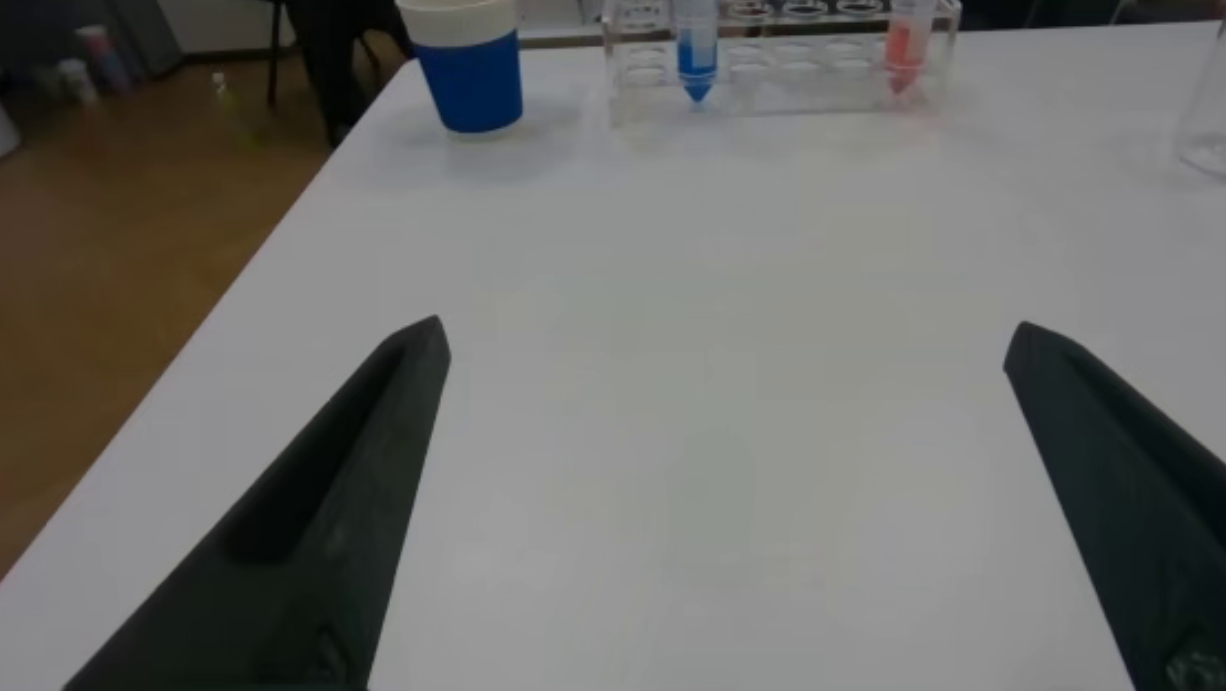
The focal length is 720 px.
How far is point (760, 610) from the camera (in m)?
0.236
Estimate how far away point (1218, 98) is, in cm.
40.6
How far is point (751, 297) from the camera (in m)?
0.360
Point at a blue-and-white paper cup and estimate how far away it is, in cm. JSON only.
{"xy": [465, 85], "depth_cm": 47.3}
